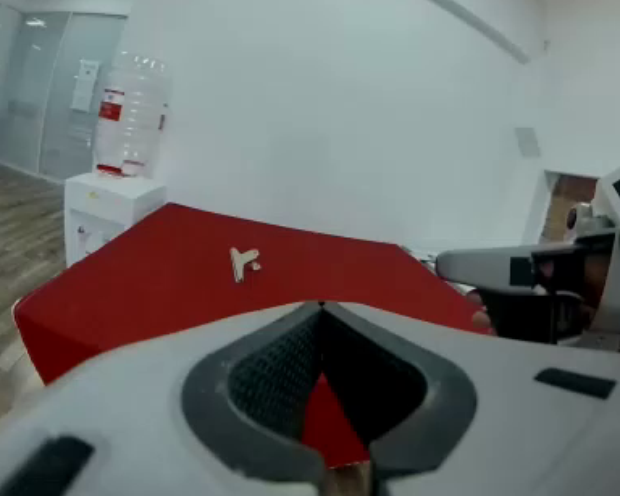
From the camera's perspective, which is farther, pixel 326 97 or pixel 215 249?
pixel 326 97

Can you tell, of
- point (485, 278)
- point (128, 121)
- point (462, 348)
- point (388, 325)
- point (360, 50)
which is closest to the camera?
point (462, 348)

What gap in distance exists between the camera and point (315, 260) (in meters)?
0.882

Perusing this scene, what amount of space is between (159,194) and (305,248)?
650mm

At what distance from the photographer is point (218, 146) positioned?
37.25 inches

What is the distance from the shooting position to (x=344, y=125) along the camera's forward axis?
0.988 meters

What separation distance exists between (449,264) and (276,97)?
100.4cm

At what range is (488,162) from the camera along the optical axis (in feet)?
3.879

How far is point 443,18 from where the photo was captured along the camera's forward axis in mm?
830

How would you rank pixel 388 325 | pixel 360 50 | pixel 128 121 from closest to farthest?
pixel 388 325
pixel 128 121
pixel 360 50

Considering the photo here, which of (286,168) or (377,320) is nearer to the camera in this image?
(377,320)

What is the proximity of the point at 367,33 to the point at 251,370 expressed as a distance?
130.2 centimetres

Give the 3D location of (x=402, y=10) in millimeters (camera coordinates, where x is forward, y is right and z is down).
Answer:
(797, 474, -1162)

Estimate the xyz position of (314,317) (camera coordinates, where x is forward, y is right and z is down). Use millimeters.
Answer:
(107, 2, 30)

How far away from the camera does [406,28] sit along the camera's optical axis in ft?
2.745

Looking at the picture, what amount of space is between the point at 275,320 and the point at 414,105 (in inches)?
49.74

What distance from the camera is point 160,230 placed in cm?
76.4

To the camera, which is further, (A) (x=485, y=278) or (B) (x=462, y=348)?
(A) (x=485, y=278)

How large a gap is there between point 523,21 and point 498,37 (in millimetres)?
385

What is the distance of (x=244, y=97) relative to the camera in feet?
2.883

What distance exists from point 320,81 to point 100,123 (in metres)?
0.893

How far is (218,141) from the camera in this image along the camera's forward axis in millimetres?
938

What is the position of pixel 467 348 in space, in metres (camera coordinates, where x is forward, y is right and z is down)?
(0.070, 0.049, 0.034)
